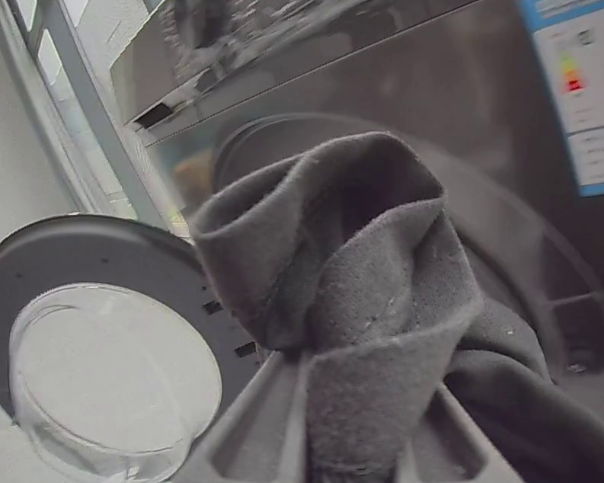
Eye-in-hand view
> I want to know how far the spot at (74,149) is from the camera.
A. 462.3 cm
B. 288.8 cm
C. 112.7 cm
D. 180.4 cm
B.
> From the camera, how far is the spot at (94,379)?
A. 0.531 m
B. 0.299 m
A.
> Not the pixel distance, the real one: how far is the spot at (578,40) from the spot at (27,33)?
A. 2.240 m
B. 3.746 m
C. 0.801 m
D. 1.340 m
B.
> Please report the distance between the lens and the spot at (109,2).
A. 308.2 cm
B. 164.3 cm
B.
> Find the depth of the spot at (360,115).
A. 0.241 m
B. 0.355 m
A.
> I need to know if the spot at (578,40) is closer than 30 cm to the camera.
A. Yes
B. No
A.
